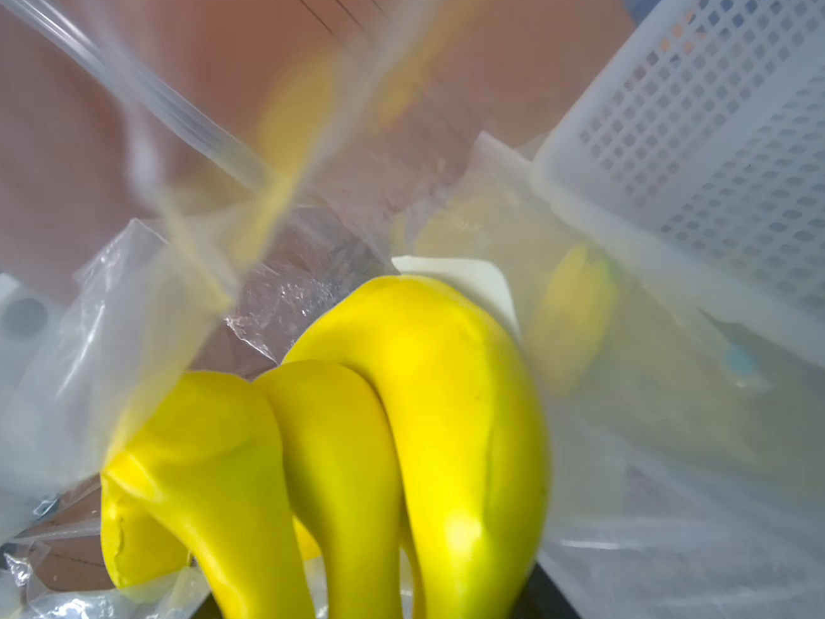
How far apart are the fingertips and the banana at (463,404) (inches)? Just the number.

1.8

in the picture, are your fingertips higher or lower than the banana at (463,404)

lower

